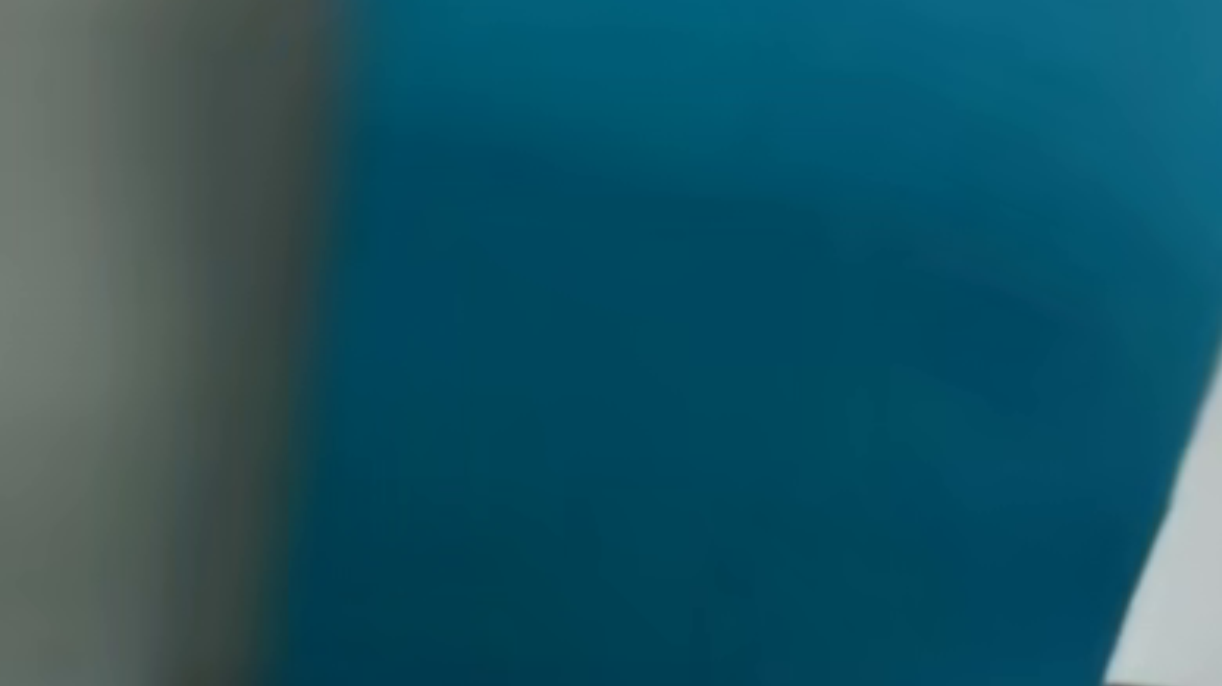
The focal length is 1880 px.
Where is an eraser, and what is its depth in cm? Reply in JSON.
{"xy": [800, 411], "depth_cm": 11.6}
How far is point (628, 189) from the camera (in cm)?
11.3
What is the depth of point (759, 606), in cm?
11.9
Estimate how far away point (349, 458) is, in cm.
11.9
